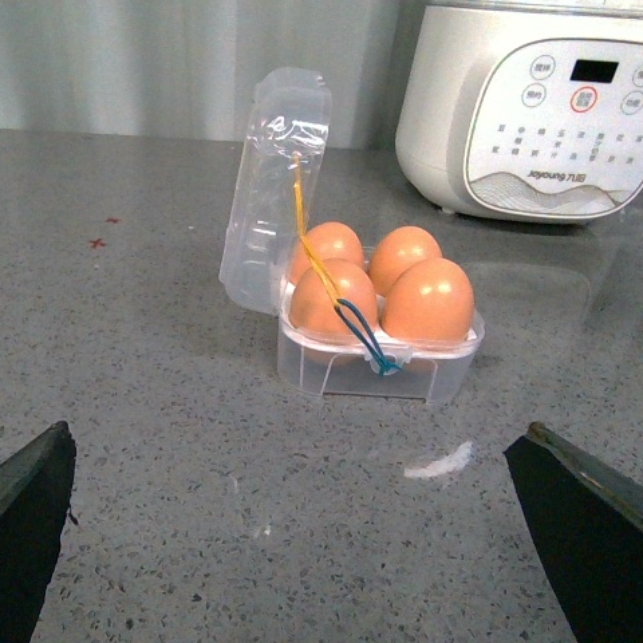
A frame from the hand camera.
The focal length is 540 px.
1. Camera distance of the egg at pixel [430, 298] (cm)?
Roughly 24.3 centimetres.
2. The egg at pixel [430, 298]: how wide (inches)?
Looks like 1.6 inches.
